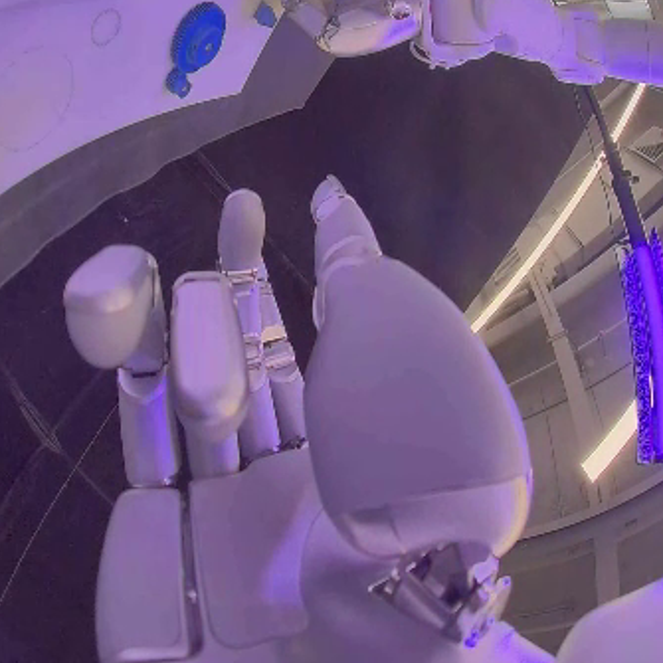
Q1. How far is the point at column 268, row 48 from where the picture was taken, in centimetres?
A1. 30 centimetres

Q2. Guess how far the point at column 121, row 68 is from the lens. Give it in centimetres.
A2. 13 centimetres

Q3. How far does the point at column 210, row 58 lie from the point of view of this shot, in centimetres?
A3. 19 centimetres

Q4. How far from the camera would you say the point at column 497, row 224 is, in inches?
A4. 44 inches

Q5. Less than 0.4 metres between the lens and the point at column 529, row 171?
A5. no

